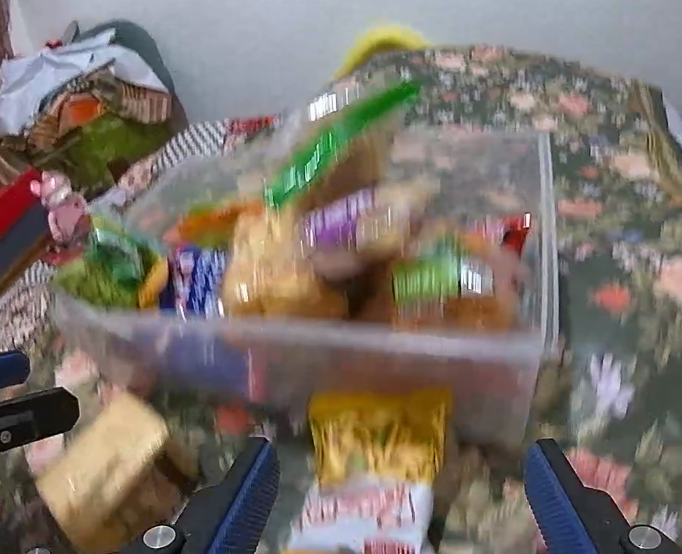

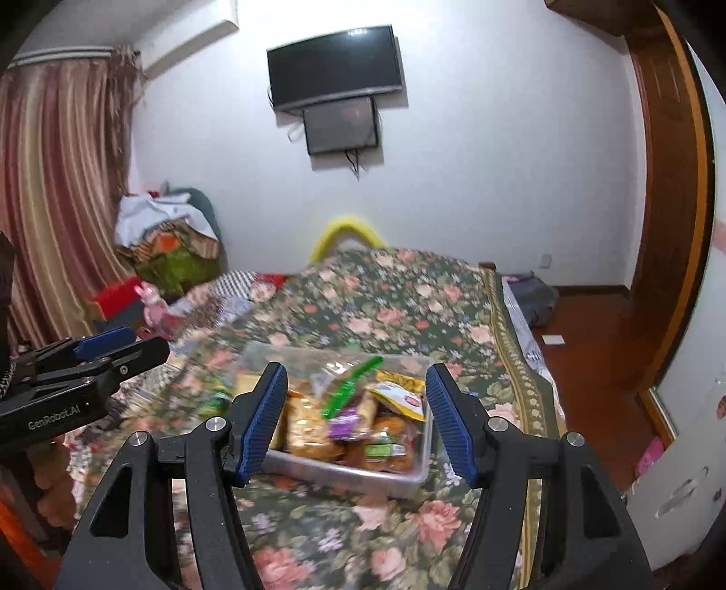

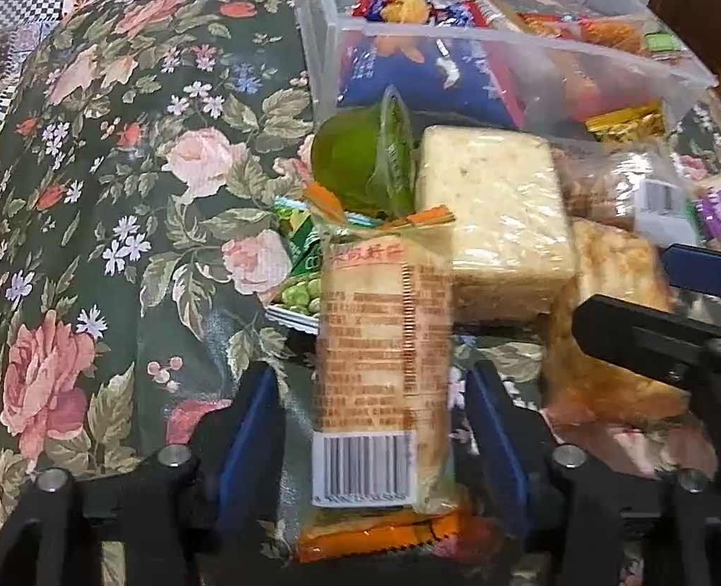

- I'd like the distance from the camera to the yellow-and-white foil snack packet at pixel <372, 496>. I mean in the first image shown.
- 0.150 metres
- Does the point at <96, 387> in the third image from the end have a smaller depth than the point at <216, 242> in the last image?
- no
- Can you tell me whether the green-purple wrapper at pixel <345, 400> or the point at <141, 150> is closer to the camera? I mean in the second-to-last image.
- the green-purple wrapper at pixel <345, 400>
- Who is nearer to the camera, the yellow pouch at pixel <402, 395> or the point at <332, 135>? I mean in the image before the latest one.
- the yellow pouch at pixel <402, 395>
